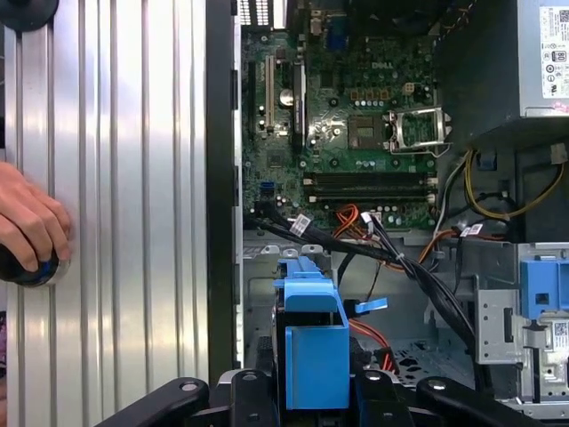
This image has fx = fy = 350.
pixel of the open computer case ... <221, 178>
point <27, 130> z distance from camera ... 44.2 centimetres
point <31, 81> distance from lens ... 44.4 centimetres
